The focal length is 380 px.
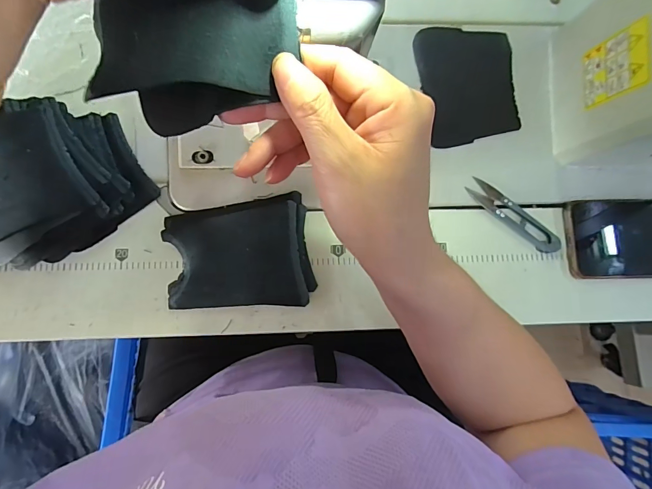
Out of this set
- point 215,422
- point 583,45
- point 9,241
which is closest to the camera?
point 215,422

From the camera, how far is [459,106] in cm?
37.1

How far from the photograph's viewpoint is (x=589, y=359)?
45.31 inches

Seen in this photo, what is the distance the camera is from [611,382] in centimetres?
110.1

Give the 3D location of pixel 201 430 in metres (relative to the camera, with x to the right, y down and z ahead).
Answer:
(-0.067, 0.100, 0.199)

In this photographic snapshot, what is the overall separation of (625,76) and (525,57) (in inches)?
3.93

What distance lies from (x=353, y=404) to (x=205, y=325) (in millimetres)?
165

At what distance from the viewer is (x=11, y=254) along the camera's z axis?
0.285m

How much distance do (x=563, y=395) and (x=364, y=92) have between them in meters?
0.274

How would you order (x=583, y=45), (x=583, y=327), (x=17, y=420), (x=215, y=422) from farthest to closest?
(x=583, y=327), (x=17, y=420), (x=583, y=45), (x=215, y=422)

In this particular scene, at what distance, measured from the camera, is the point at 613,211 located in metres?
0.576

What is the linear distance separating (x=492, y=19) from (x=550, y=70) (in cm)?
7.6

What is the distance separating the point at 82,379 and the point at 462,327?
0.692m

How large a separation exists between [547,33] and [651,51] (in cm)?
11.7

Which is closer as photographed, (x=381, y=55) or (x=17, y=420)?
(x=381, y=55)

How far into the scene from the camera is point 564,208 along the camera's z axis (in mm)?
378

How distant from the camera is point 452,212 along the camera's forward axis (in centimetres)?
37.1

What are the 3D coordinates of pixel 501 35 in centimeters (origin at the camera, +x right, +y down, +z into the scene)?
(17.1, -20.4, 37.4)

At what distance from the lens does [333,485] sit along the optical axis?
0.617 ft

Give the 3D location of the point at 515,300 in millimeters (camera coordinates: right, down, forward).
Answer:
(187, 56, 379)

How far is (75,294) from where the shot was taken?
1.077ft

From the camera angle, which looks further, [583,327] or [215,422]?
[583,327]

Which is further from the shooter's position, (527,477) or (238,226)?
(238,226)
